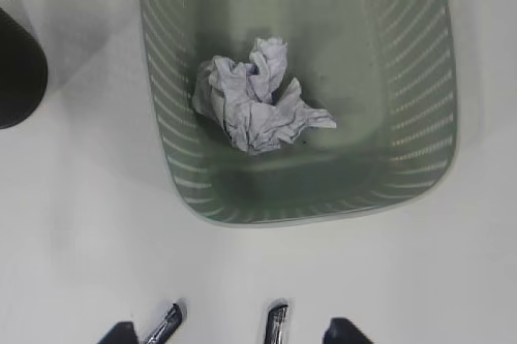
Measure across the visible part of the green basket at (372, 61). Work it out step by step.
Real span: about 15.6 cm
Edges: (155, 112), (456, 112)
Span in pixels = 456 - 155 = 301 px
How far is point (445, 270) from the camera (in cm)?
33.7
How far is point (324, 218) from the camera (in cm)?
25.4
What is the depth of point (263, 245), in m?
0.348
